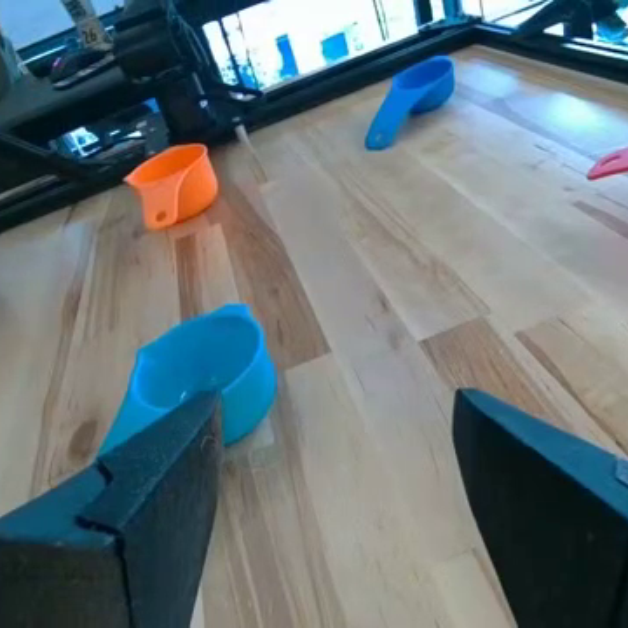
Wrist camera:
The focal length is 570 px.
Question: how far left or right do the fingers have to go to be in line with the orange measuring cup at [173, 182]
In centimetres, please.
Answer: left by 11.4 centimetres

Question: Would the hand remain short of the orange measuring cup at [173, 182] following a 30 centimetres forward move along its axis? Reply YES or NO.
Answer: YES

